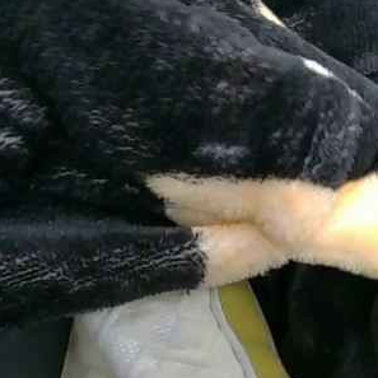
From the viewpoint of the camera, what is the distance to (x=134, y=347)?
0.390 feet

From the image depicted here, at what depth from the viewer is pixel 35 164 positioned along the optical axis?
112mm

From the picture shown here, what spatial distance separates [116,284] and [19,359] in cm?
2.9

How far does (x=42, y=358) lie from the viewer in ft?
0.412

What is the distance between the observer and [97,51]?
0.339 ft

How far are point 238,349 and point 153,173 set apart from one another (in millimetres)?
48

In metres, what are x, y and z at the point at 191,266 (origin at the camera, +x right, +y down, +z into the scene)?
(0.001, 0.017, 0.111)

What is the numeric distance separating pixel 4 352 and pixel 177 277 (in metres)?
0.040

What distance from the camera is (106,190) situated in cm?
11.1

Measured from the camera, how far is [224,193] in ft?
0.358

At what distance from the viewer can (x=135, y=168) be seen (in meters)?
0.107

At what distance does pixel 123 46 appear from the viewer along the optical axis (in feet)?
0.338

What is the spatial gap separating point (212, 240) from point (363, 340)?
6.0 centimetres

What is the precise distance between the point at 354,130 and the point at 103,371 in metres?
0.085

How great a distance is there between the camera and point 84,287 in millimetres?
105

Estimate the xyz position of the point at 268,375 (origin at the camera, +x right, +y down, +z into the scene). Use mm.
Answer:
(19, 46, 120)

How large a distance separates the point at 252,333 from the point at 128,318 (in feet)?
0.103

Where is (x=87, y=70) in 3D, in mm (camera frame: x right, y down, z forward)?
(-20, -24, 104)
